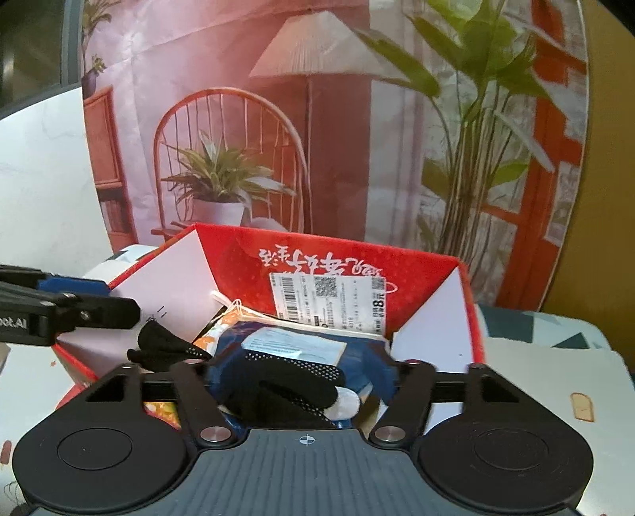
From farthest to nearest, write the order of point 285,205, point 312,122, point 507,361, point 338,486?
point 285,205, point 312,122, point 507,361, point 338,486

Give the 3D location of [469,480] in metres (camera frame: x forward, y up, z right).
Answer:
(0.041, -0.040, 0.032)

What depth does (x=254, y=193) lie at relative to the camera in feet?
2.08

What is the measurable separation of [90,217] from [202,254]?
1.02m

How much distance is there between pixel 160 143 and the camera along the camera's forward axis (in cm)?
64.3

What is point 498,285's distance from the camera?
0.52 meters

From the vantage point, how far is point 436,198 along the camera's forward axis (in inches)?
19.68

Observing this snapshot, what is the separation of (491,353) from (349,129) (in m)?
0.44

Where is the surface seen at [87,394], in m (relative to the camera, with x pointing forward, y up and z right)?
(0.065, -0.035, -0.065)

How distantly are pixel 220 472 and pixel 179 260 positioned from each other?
1.086ft

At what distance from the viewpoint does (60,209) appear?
887 millimetres

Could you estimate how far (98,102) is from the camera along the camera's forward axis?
0.63m

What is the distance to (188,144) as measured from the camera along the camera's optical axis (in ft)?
2.04

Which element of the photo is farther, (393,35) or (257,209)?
(257,209)

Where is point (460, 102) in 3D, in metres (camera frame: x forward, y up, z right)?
(0.391, 0.298, 0.263)

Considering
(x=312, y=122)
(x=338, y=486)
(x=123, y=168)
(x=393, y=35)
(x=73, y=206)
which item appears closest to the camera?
(x=338, y=486)

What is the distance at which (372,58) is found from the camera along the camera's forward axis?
40.4cm

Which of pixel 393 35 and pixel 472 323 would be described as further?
pixel 393 35

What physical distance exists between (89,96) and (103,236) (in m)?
0.56

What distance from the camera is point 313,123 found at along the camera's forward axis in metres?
0.51

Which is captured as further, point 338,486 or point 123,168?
point 123,168

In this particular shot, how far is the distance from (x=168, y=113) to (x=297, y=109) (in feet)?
1.12

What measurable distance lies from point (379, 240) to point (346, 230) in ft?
0.23
